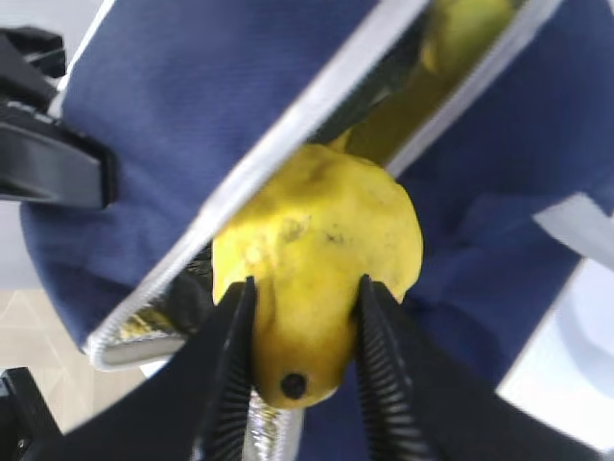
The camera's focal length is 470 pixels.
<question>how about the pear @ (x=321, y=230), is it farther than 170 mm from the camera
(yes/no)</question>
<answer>No.</answer>
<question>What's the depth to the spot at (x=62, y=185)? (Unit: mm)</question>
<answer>163 mm.</answer>
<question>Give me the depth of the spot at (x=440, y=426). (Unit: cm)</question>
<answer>6.2 cm.</answer>
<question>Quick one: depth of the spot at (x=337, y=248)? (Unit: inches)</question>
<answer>4.8 in.</answer>
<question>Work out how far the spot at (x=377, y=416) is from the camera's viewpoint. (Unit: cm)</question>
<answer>9.0 cm.</answer>
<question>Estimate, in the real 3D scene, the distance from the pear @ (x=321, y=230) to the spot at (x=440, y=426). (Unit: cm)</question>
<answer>6.6 cm.</answer>
